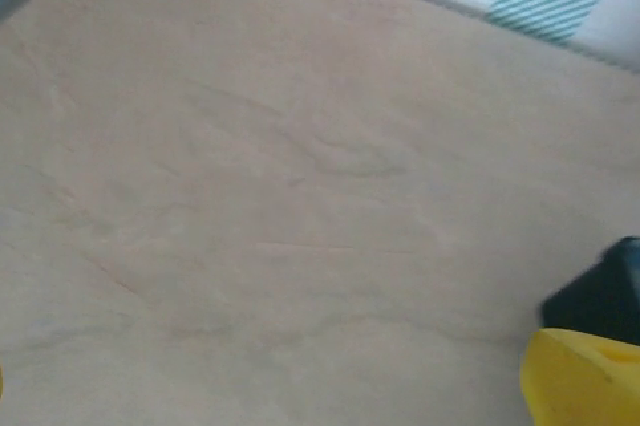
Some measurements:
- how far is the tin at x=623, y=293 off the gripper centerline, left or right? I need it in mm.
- With respect to the gripper tips, the lateral displacement of the tin at x=623, y=293 is 182 millimetres to the right.
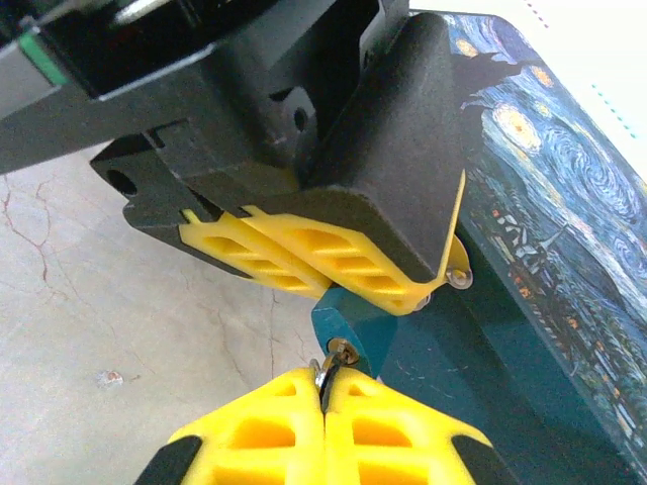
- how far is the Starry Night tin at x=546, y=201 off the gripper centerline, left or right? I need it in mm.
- With respect to the gripper tips, the lateral displacement of the Starry Night tin at x=546, y=201 is 73 millimetres to the right.
